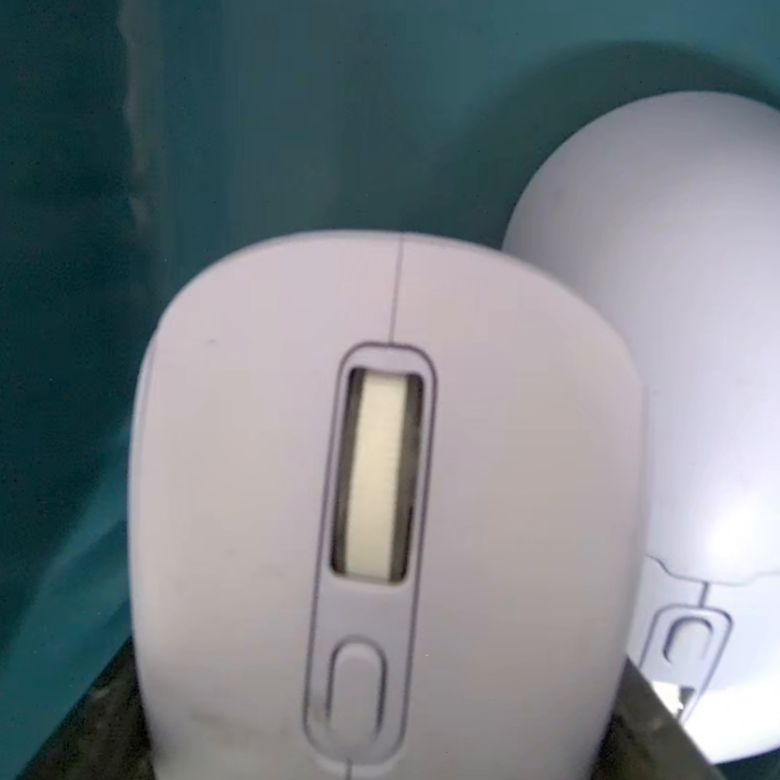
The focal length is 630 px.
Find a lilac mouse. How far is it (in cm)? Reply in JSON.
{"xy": [383, 549], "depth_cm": 6.3}
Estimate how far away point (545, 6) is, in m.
0.11
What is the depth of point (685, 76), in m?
0.11
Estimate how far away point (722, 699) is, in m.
0.10
